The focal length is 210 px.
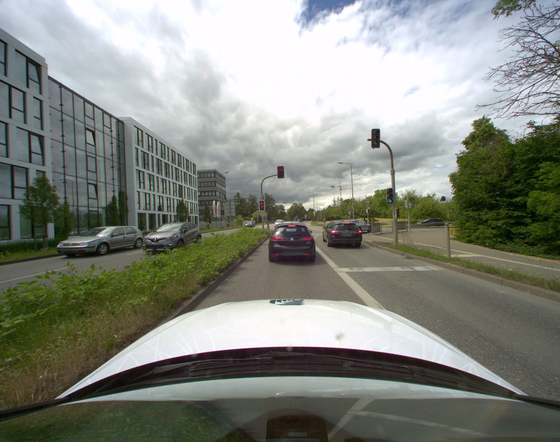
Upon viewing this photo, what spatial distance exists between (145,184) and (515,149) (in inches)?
1710

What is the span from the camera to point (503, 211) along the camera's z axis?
32.7 feet

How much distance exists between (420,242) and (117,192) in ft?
131

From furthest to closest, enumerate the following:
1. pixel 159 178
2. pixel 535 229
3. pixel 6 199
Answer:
pixel 159 178
pixel 6 199
pixel 535 229

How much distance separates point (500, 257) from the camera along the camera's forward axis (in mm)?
8136

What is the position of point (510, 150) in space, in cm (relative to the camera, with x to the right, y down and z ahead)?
(1123, -338, 1037)

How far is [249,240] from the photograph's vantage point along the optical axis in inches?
417

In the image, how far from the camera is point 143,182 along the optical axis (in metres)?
35.7

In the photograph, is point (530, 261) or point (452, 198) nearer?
point (530, 261)

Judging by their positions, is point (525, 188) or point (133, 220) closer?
point (525, 188)

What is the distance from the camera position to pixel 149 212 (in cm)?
3658

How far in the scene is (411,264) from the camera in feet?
22.8

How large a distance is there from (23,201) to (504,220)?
35.0 meters

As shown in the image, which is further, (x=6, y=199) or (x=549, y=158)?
(x=6, y=199)

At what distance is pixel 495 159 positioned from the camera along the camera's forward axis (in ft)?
34.4

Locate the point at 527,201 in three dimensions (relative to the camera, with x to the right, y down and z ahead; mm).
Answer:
(9668, -711, 8323)

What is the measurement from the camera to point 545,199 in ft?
24.7

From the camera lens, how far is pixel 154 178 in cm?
3865

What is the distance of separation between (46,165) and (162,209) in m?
20.4

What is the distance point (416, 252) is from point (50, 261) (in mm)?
15480

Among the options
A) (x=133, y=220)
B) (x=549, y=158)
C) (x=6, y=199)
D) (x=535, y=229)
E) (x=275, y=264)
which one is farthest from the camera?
(x=133, y=220)

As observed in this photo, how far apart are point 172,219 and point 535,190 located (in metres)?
49.3

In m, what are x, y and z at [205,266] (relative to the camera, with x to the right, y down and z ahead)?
(-2.11, 1.23, 5.63)
